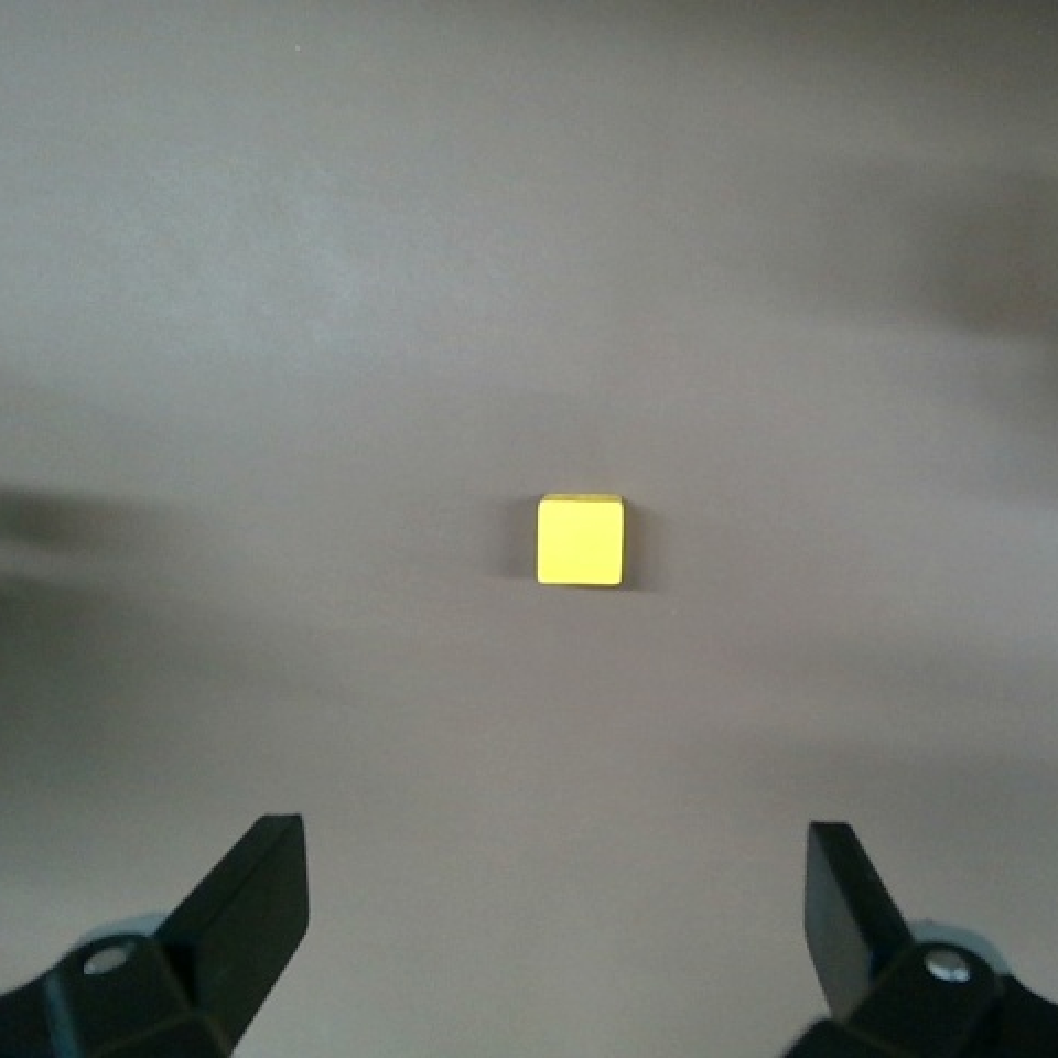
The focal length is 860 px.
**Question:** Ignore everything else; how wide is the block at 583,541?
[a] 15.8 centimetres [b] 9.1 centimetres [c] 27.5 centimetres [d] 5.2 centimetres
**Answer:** [d]

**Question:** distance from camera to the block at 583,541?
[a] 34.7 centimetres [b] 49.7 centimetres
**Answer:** [b]

